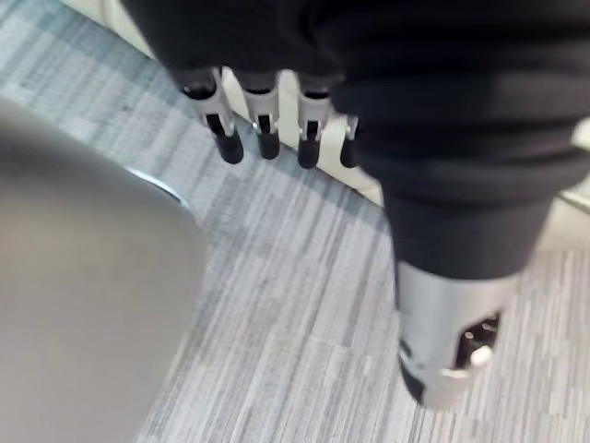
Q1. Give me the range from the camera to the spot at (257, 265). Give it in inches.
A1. 25.3 inches

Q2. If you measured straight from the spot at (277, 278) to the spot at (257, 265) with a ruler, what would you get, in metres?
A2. 0.058 metres

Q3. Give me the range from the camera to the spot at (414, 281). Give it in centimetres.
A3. 8.9 centimetres

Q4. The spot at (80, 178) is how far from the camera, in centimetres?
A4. 17.6 centimetres

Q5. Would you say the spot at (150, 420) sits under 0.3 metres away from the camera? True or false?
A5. False

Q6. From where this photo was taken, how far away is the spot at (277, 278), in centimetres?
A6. 66.2 centimetres

